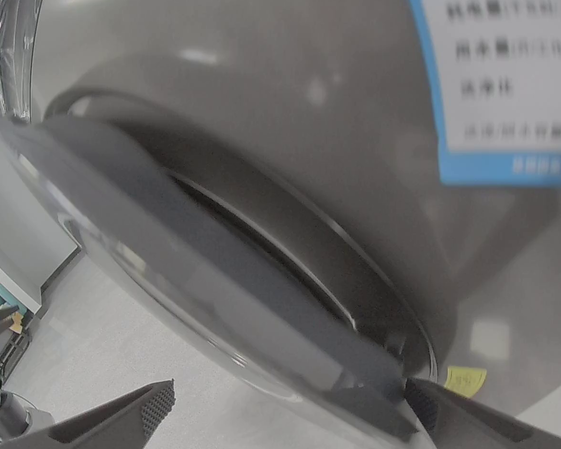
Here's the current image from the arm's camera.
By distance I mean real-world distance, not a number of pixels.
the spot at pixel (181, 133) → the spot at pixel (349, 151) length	5.9 cm.
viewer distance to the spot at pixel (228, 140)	7.4 cm.
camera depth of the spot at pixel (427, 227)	5.7 cm.
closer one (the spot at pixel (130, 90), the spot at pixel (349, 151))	The spot at pixel (349, 151).
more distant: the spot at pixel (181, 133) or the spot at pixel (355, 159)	The spot at pixel (181, 133).
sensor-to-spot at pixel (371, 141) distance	5.1 cm.
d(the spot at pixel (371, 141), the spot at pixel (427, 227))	2.6 cm.
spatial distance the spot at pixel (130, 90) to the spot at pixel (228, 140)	4.6 cm.
